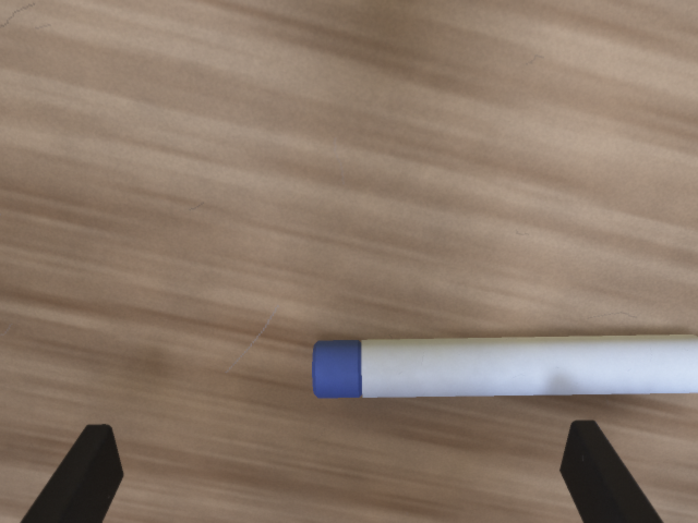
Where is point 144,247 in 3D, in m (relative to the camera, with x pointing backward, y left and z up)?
(-0.146, 0.055, 0.004)

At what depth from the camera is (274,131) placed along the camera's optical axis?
0.132 metres

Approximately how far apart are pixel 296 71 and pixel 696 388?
132 millimetres

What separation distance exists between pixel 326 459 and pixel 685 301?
0.118 metres

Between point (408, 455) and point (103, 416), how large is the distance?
0.098 m

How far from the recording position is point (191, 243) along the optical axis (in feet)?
0.476

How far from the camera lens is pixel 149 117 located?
0.430 ft

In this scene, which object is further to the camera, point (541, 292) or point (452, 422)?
point (452, 422)

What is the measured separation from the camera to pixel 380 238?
14.3cm

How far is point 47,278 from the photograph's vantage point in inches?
5.95

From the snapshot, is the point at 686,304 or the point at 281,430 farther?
the point at 281,430

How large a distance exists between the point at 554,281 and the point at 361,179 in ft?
0.198

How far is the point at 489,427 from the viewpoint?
17.0cm

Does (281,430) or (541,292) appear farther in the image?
(281,430)

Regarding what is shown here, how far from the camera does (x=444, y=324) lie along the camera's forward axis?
15.4 centimetres

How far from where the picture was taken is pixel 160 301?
0.503ft

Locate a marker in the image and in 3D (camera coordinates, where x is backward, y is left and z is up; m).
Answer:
[531, 366], at (-0.142, -0.048, -0.028)

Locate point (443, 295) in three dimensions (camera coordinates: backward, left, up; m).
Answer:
(-0.150, -0.026, -0.010)
